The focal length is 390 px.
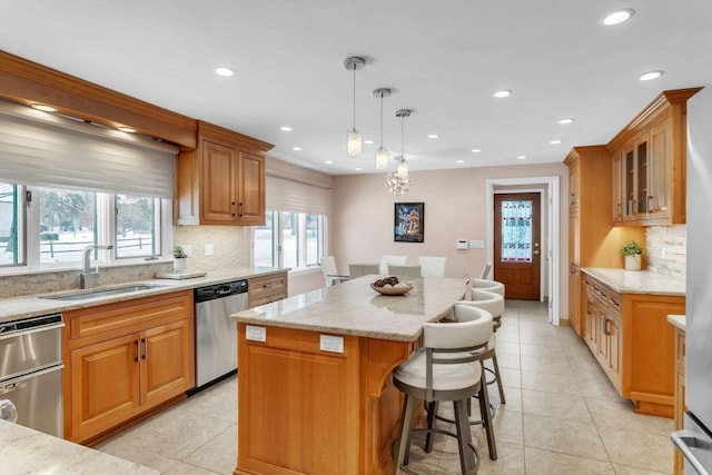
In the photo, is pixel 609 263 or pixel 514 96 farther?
pixel 609 263

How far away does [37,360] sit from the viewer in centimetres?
210

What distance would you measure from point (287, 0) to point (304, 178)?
14.2 feet

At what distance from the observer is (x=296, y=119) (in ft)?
11.8

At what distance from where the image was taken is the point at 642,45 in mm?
2148

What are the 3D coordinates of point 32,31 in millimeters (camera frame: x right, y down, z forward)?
(-1654, -1053, 1990)

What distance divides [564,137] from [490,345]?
285 centimetres

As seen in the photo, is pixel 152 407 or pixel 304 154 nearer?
pixel 152 407

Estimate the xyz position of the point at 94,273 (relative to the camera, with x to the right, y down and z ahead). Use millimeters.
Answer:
(-1990, 270, 2953)

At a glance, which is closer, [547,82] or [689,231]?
[689,231]

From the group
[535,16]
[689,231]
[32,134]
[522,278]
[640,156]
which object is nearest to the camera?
[689,231]

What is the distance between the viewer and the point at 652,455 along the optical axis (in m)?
2.37

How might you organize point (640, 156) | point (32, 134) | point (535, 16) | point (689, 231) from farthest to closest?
point (640, 156) > point (32, 134) > point (535, 16) > point (689, 231)

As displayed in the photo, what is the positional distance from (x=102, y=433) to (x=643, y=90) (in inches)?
173

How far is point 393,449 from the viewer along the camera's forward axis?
2229 millimetres

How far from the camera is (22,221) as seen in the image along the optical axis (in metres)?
2.65

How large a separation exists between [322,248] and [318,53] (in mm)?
4821

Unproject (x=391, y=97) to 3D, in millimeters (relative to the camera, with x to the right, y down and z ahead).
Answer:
(271, -1082, 3002)

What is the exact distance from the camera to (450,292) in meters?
2.89

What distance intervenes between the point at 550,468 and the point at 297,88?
2.92m

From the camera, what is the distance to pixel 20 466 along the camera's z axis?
712mm

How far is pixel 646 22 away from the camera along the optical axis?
6.29ft

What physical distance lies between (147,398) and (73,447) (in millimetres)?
2283
